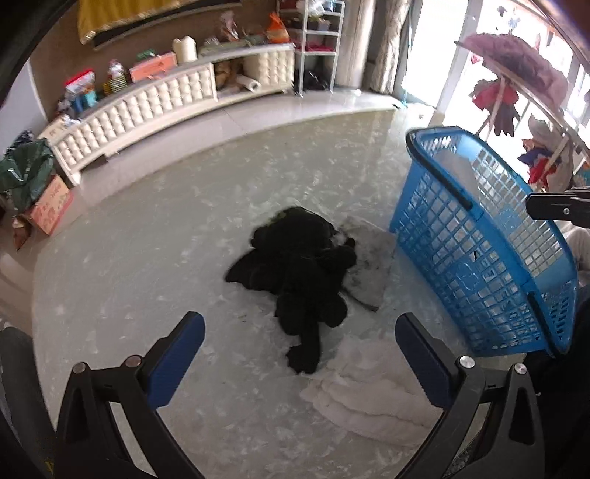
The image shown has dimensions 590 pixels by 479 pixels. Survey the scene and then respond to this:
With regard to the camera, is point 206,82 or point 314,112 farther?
point 314,112

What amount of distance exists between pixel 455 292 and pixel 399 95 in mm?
2119

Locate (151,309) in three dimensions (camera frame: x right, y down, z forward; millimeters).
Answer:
(-161, 69, 204)

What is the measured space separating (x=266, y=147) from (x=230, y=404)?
0.364 m

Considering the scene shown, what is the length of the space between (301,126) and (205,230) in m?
0.278

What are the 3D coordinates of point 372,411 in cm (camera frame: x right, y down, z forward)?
(6.4, 14.1, 14.8)

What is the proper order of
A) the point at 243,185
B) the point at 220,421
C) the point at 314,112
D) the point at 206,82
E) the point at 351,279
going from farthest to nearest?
the point at 314,112
the point at 206,82
the point at 243,185
the point at 351,279
the point at 220,421

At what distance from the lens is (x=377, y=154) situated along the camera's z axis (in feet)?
1.189

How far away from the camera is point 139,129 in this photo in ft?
3.238

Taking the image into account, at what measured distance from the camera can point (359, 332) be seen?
8.15 inches

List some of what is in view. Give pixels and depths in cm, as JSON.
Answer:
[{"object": "black plush", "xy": [298, 272], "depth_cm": 19.2}]

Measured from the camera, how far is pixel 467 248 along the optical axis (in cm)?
15.8

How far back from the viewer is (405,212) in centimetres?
22.5

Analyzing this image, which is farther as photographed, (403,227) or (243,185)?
(243,185)

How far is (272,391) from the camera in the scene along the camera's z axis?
0.174 m

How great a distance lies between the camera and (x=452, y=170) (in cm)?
19.9

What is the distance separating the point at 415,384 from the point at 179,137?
145.4 cm

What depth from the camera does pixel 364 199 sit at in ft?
0.988
